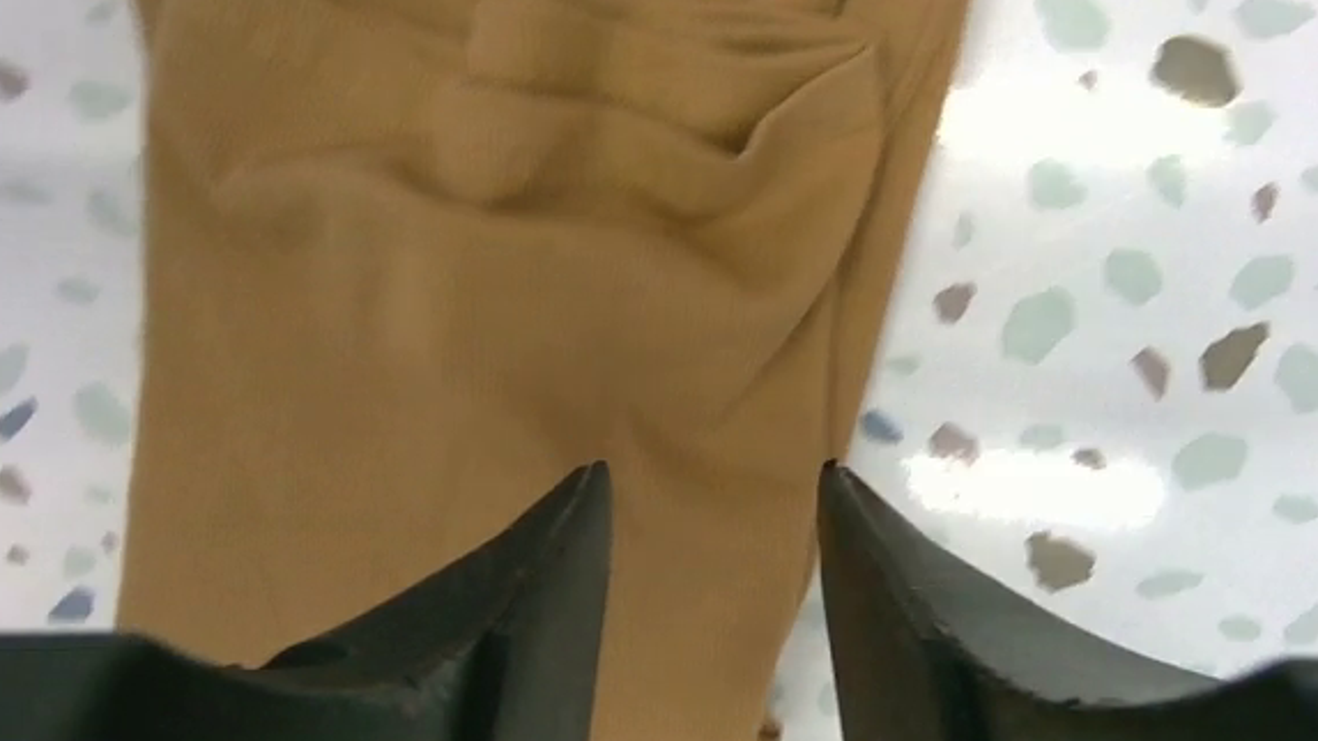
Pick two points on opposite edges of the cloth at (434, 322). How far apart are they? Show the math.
Real size ~ 18.5 cm
Opposite edges: (146, 322), (882, 322)
Size in the image = 882 - 146 = 736 px
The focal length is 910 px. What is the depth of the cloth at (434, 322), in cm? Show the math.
Distance from the camera = focal length * real size / size in the image = 910 * 18.5 / 736 = 22.9 cm
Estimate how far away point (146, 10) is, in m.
0.21
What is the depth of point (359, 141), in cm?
21.8
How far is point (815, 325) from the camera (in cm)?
22.2
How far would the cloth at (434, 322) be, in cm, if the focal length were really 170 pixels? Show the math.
Distance from the camera = focal length * real size / size in the image = 170 * 18.5 / 736 = 4.3 cm
